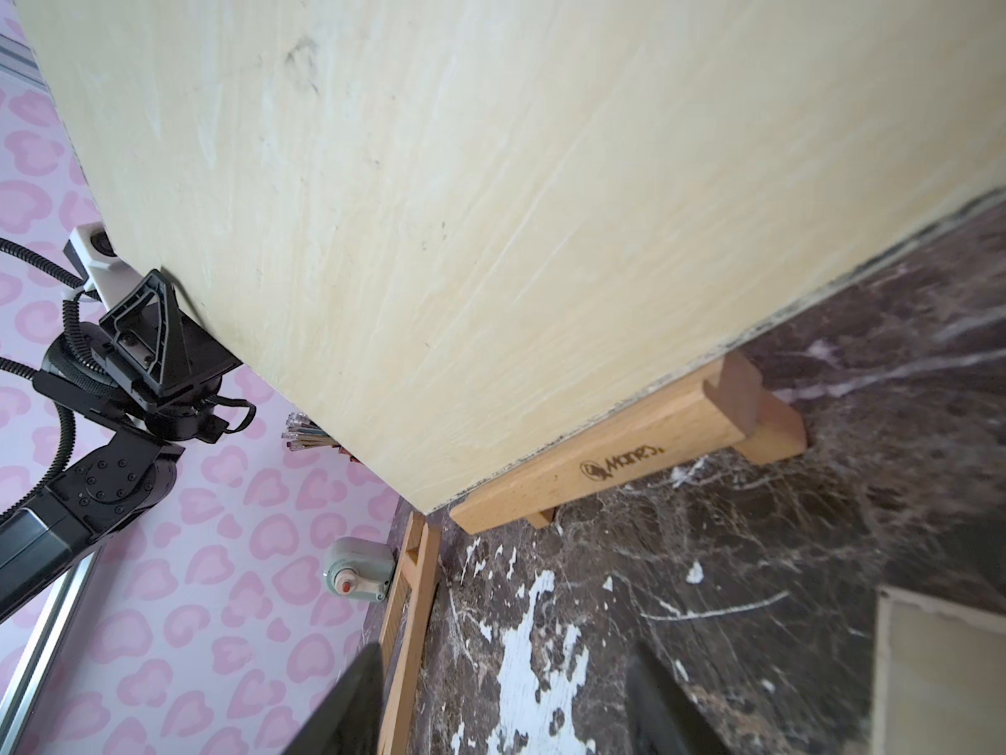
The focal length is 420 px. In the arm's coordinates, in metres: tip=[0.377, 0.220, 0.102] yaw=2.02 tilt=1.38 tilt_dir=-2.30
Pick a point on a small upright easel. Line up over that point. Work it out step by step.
Small upright easel: pixel (620, 444)
Where the gripper would land: (789, 654)
Gap right in the picture ≈ 0.002 m
Gap up in the picture ≈ 0.053 m
Picture right, in the arm's axes = (cos(yaw), sin(yaw)) = (cos(2.02), sin(2.02)) = (-0.434, 0.901)
Picture up, in the arm's axes = (-sin(yaw), cos(yaw)) = (-0.901, -0.434)
Move = gap right * picture right + gap up * picture up = 0.002 * (-0.434, 0.901) + 0.053 * (-0.901, -0.434) = (-0.049, -0.021) m
Target = tip + move = (0.377, 0.220) + (-0.049, -0.021) = (0.328, 0.199) m
Distance to move = sqrt((-0.049)^2 + (-0.021)^2) = 0.053 m
Already lined up (within 0.02 m)? 0.053 >= 0.02, so no
